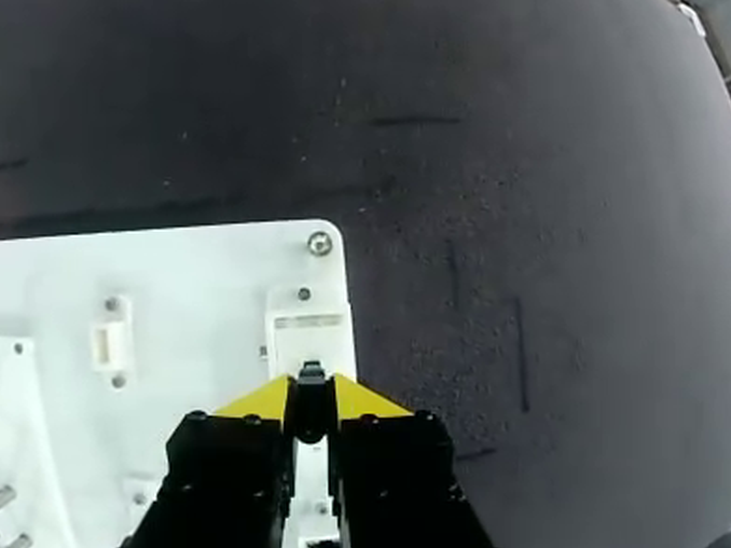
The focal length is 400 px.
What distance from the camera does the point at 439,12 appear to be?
0.599 ft

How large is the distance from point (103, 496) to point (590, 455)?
0.811 ft

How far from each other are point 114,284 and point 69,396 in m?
0.06

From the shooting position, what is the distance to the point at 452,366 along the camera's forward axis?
16.8 cm

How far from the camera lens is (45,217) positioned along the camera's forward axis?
0.14 metres

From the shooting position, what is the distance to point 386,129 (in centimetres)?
17.0

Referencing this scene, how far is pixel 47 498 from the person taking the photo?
4.52 inches

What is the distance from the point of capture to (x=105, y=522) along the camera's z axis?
0.409 feet

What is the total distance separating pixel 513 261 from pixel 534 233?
0.02 m

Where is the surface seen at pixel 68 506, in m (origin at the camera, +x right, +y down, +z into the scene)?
(-0.133, 0.115, 0.121)

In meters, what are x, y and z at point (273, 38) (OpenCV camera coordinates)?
(-0.043, -0.114, 0.163)

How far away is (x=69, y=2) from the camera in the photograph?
0.460 feet

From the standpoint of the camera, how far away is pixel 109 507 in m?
0.13

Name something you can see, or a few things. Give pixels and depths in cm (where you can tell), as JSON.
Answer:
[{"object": "small dark plug", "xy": [308, 371]}, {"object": "white socket block", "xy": [308, 327], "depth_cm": 13.0}, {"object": "white board", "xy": [51, 327], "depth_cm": 12.8}]

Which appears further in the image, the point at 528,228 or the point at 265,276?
the point at 528,228

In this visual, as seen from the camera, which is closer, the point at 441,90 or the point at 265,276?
the point at 265,276

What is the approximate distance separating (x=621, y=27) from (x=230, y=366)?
13.90 inches

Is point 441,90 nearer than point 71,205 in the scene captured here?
No
